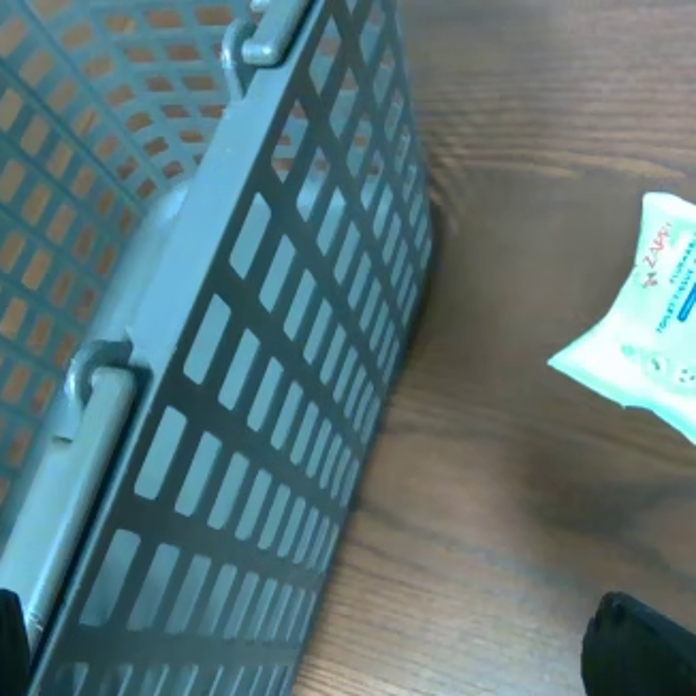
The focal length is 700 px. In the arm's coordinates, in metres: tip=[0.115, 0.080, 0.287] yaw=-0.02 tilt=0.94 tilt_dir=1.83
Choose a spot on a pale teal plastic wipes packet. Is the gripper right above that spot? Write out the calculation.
Pale teal plastic wipes packet: pixel (652, 359)
Going straight down, the gripper lands at: (507, 687)
Error right in the image: about 0.096 m
Error up in the image: about 0.157 m
Image right, in the arm's axes = (cos(yaw), sin(yaw)) = (cos(-0.02), sin(-0.02)) = (1.000, -0.020)
Image up, in the arm's axes = (-sin(yaw), cos(yaw)) = (0.020, 1.000)
Move = error right * image right + error up * image up = 0.096 * (1.000, -0.020) + 0.157 * (0.020, 1.000) = (0.099, 0.155) m
Goal = tip + move = (0.115, 0.080) + (0.099, 0.155) = (0.214, 0.235) m
Distance to move = sqrt(0.099^2 + 0.155^2) = 0.184 m
Lined up (within 0.02 m)? 0.184 >= 0.02, so no
